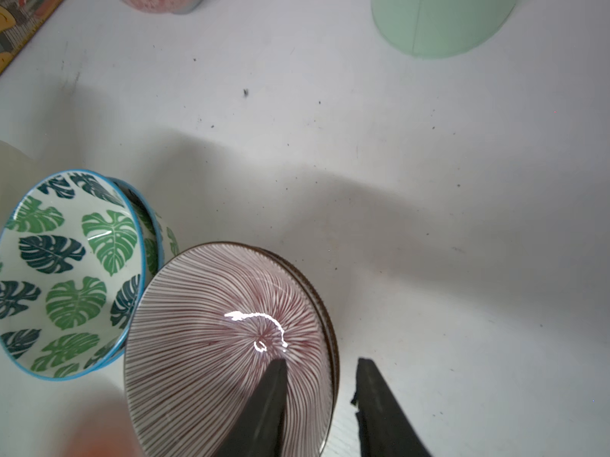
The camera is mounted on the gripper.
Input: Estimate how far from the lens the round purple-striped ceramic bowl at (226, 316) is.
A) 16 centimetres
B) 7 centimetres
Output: A
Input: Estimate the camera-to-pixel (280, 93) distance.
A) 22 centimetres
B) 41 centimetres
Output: A
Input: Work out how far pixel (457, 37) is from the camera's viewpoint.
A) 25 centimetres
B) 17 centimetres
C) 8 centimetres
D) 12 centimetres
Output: B
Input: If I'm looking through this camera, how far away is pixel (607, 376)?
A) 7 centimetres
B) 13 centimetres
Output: B
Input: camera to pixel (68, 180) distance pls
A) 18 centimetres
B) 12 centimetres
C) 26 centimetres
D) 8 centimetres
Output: A
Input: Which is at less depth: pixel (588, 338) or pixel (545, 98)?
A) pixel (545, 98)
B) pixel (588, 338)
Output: B
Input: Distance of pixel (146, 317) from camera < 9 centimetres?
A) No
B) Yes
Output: A
